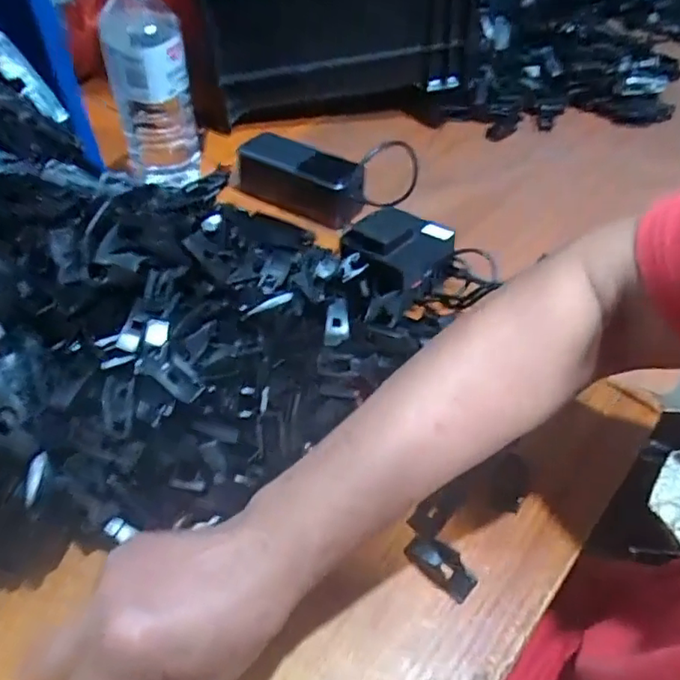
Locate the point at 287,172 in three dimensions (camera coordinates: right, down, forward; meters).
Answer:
(-0.052, -0.166, 0.577)

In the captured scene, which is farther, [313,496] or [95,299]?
[95,299]

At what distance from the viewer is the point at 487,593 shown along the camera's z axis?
0.340m

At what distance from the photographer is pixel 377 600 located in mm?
340

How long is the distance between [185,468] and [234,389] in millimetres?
62

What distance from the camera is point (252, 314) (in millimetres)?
414

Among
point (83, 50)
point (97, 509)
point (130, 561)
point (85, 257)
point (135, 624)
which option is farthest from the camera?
point (83, 50)

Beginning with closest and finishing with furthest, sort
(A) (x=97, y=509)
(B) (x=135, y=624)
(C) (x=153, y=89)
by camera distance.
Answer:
(B) (x=135, y=624), (A) (x=97, y=509), (C) (x=153, y=89)

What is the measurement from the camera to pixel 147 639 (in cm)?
24.2

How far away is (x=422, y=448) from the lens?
290 millimetres

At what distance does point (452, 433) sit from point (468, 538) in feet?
0.352

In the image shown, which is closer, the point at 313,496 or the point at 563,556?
the point at 313,496

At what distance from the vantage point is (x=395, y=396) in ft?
1.007

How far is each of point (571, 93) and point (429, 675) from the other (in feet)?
2.473

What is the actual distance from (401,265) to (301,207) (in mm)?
164

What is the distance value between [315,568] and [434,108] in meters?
0.664

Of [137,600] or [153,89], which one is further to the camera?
[153,89]

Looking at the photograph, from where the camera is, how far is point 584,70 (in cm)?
80.7

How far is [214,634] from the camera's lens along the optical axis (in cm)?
25.4

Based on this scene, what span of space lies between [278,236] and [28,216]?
0.708ft

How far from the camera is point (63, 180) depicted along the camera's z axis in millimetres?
449

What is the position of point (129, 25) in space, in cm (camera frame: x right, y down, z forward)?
(-19.0, -28.4, 52.6)

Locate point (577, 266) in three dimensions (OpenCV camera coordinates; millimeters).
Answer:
(120, -37, 296)
